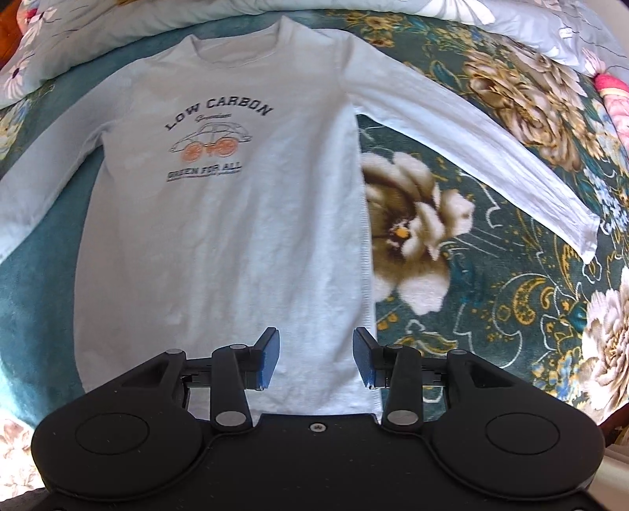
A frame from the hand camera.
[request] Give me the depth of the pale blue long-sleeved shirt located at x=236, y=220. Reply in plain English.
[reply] Roughly 26.5 centimeters from the viewpoint.
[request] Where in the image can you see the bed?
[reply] x=472, y=299
